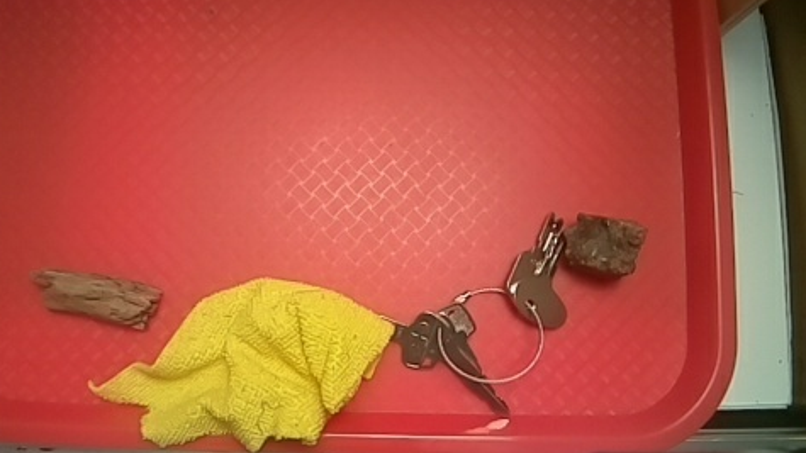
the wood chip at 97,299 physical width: 0.9 inches
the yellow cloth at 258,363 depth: 10.3 inches
